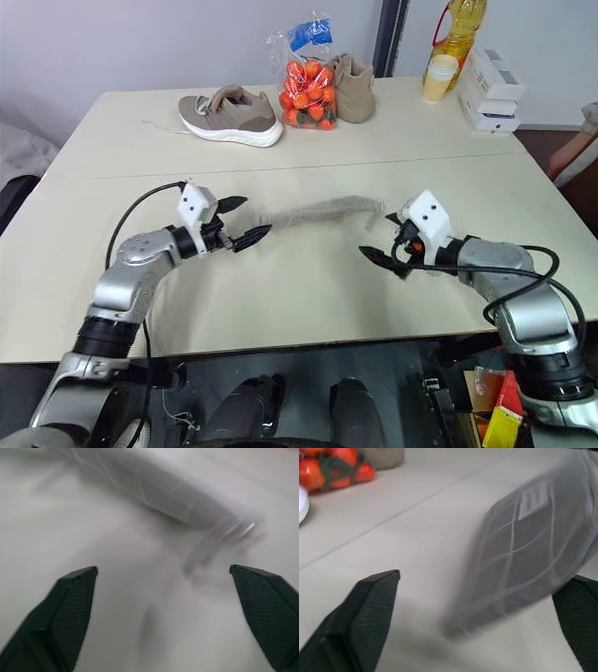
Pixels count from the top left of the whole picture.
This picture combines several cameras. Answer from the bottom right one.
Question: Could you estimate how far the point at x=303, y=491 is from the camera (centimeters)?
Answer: The camera is 27.4 cm from the point at x=303, y=491.

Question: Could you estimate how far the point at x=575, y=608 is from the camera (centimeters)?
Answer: The camera is 7.6 cm from the point at x=575, y=608.

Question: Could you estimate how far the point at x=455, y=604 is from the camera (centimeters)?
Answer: The camera is 15.4 cm from the point at x=455, y=604.

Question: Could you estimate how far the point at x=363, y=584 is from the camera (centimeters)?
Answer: The camera is 7.6 cm from the point at x=363, y=584.

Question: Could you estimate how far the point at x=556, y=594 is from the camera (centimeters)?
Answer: The camera is 8.8 cm from the point at x=556, y=594.

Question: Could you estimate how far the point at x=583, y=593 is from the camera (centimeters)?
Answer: The camera is 7.3 cm from the point at x=583, y=593.

